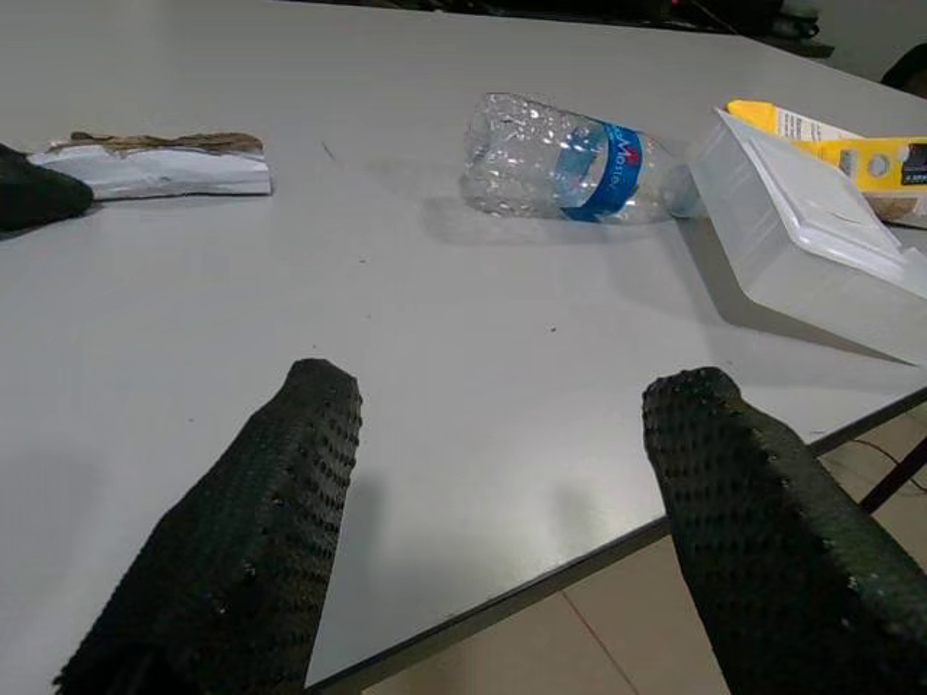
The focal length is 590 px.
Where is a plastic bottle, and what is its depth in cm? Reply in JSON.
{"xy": [542, 159], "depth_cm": 30.5}
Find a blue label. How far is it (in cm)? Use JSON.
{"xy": [616, 187], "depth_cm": 31.4}
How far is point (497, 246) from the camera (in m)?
0.293
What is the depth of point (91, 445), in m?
0.163
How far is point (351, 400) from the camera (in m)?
0.100
